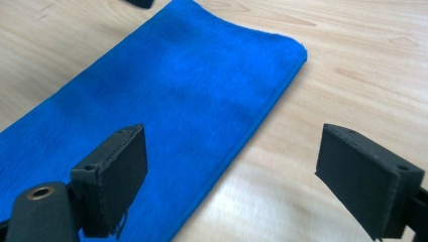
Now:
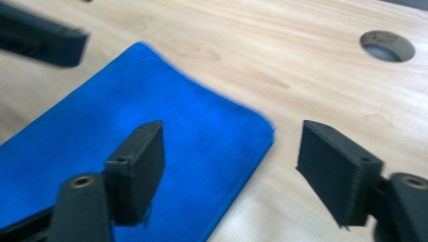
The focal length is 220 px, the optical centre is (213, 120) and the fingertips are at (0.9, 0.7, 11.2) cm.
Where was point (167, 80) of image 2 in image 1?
[206, 23]
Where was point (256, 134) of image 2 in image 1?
[289, 54]
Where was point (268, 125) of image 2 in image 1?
[300, 46]
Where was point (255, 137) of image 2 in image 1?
[290, 56]
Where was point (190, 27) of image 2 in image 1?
out of view
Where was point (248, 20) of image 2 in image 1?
out of view
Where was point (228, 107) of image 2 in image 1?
[263, 39]
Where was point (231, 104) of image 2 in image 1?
[265, 35]
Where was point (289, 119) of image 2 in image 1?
[318, 47]
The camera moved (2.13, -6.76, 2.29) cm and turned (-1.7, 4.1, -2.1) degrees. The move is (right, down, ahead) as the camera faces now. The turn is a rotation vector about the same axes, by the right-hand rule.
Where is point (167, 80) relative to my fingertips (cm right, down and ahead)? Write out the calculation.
Same point in image 1: (206, 23)
Lens distortion: small
Corrected for the turn = (206, 23) rotated by (1.7, -4.1, 2.1) degrees = (194, 14)
Parallax in y = 14 − 80 = -66 px
Pixels from centre = 14 − 120 = -106 px
Depth = (focal length × move down − pixels from centre × move ahead) ÷ parallax = (220 × (-6.76) − (-106) × 2.29) ÷ (-66) = (-1487.2 − (-242.74)) ÷ (-66) = -1244.46 ÷ (-66) = 18.9 cm
Right of the camera = (x − centre x) × depth ÷ focal length = (167 − 213) × 18.9 ÷ 220 = -4.0 cm
Down from the camera = (y − centre y) × depth ÷ focal length = (80 − 120) × 18.9 ÷ 220 = -3.4 cm
From the fingertips = (right, down, depth) − fingertips = (-4.0, -3.4, 18.9) − (0.9, 0.7, 11.2) = (-4.9, -4.1, 7.7) cm
If I closed now, would that point be between the fingertips? no
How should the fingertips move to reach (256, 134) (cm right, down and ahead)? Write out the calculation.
Same point in image 1: (289, 54)
Lens distortion: small
Corrected for the turn = (289, 54) rotated by (1.7, -4.1, 2.1) degrees = (275, 51)
Parallax in y = 51 − 134 = -83 px
Pixels from centre = 51 − 120 = -69 px
Depth = (focal length × move down − pixels from centre × move ahead) ÷ parallax = (220 × (-6.76) − (-69) × 2.29) ÷ (-83) = (-1487.2 − (-158.01)) ÷ (-83) = -1329.19 ÷ (-83) = 16.0 cm
Right of the camera = (x − centre x) × depth ÷ focal length = (256 − 213) × 16.0 ÷ 220 = 3.1 cm
Down from the camera = (y − centre y) × depth ÷ focal length = (134 − 120) × 16.0 ÷ 220 = 1.0 cm
From the fingertips = (right, down, depth) − fingertips = (3.1, 1.0, 16.0) − (0.9, 0.7, 11.2) = (2.2, 0.3, 4.8) cm
If I closed now, would that point be between the fingertips? no
